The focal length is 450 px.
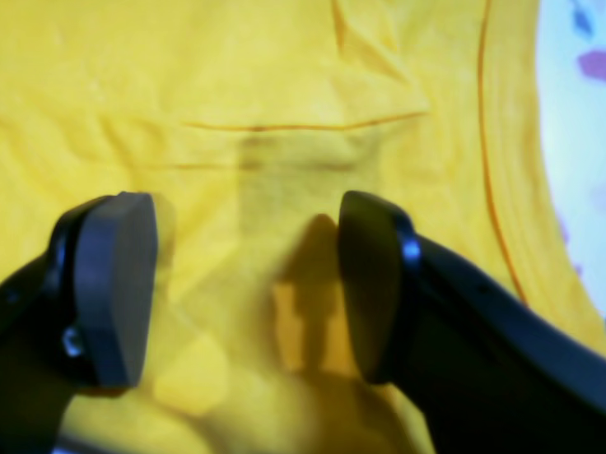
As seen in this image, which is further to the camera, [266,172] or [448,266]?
[266,172]

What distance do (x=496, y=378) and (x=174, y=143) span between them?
0.09 meters

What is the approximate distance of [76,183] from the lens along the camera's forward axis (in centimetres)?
11.2

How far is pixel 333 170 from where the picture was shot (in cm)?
12.6

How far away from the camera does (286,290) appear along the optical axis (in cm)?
11.8

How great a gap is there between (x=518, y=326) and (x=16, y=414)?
7.8 centimetres

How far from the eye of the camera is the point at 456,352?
0.08m

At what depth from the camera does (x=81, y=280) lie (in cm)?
7.4

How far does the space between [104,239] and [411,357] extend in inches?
2.43

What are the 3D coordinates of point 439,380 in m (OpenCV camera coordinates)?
(0.023, 0.027, 0.081)

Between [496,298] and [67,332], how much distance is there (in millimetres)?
73

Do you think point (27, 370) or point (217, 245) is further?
point (217, 245)

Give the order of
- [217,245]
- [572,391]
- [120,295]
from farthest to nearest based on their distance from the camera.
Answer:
[217,245] > [120,295] > [572,391]

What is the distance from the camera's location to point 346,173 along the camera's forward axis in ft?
0.42

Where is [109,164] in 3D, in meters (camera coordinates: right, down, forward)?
(-0.052, -0.017, 0.115)

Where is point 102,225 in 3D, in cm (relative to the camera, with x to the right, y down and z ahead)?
(-3.7, 0.0, 7.9)

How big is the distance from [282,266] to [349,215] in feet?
0.08

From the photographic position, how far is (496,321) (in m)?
0.07

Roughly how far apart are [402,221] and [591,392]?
4.0 centimetres

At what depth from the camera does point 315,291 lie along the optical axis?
4.67 inches

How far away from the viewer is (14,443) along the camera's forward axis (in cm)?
6.6

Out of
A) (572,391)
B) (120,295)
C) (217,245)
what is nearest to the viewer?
(572,391)

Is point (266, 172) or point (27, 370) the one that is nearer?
point (27, 370)
